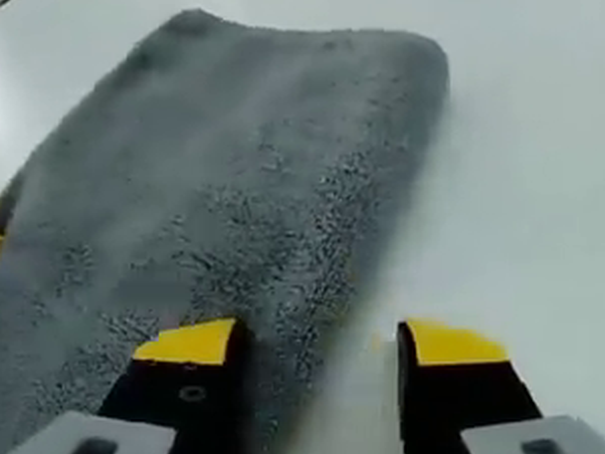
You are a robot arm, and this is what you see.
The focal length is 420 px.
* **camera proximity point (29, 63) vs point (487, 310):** Point (487, 310)
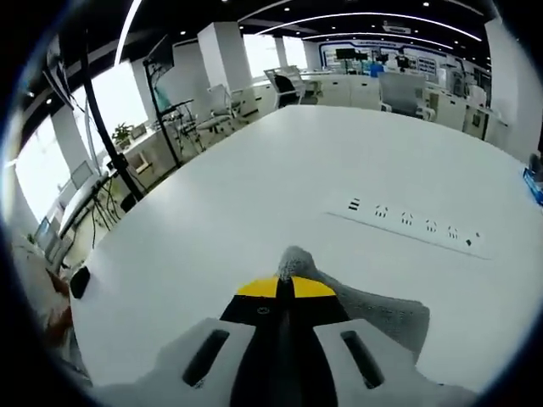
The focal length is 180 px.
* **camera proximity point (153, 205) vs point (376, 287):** Point (376, 287)
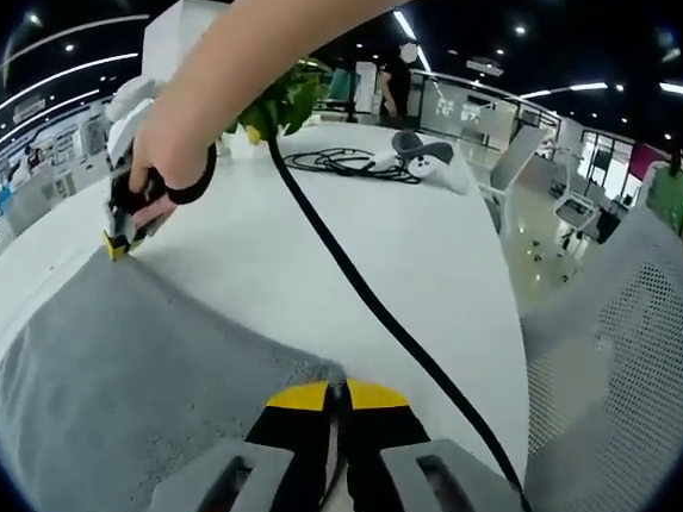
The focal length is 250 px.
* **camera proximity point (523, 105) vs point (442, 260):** Point (442, 260)
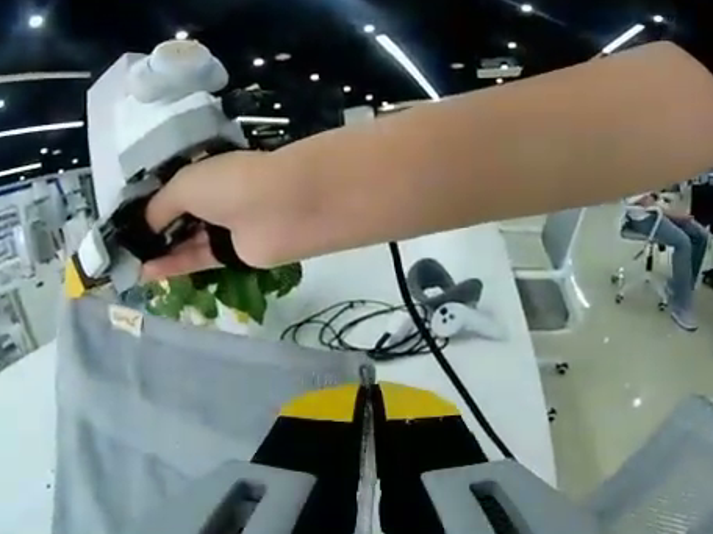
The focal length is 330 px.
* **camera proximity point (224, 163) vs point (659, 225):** Point (224, 163)
